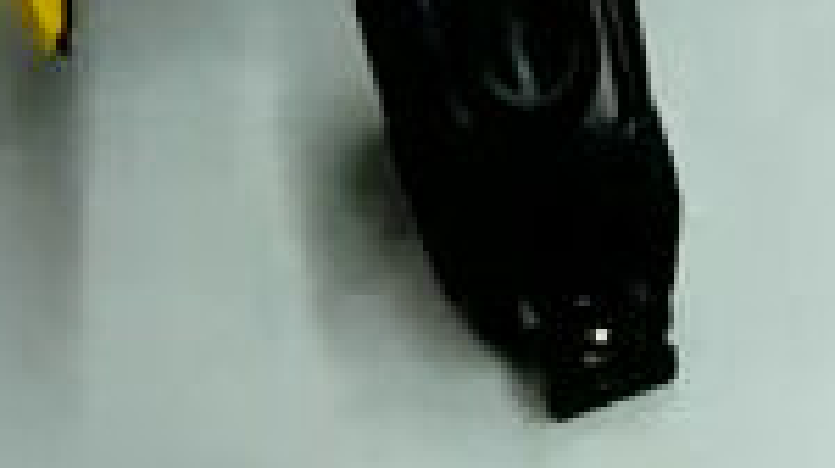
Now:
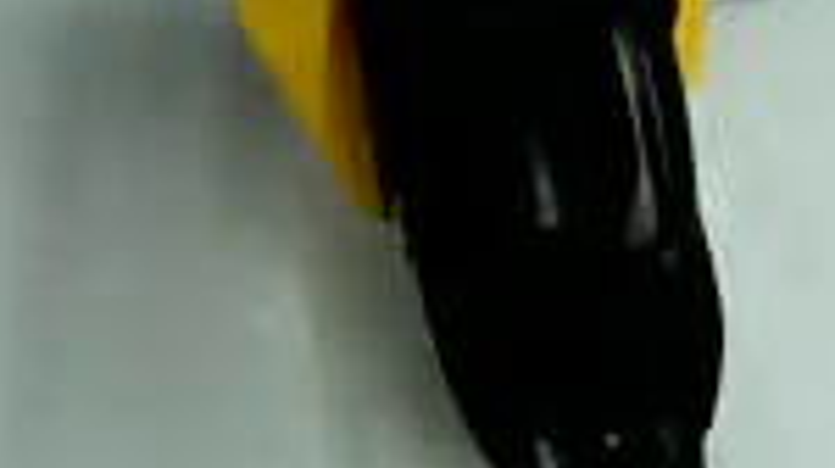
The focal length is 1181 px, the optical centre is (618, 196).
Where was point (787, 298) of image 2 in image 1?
[730, 199]
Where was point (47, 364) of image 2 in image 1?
[46, 312]
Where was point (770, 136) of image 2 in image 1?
[705, 64]
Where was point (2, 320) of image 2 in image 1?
out of view
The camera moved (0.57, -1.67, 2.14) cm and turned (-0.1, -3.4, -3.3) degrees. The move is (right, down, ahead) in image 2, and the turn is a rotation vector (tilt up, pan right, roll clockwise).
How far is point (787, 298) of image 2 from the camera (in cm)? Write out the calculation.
Match in image 1: (730, 199)
Lens distortion: small
Without the rotation = (730, 199) rotated by (0.1, 3.4, 3.3) degrees = (801, 205)
Disparity in y = 205 − 298 = -93 px
Pixels from centre = 205 − 196 = 9 px
Depth = (focal length × move down − pixels from centre × move ahead) ÷ disparity = (1181 × (-1.67) − 9 × 2.14) ÷ (-93) = (-1972.27 − 19.26) ÷ (-93) = -1991.53 ÷ (-93) = 21.4 cm
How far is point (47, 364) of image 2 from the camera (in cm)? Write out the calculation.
Match in image 1: (46, 312)
Lens distortion: too large to triangulate
Estimated depth ≈ 22.2 cm
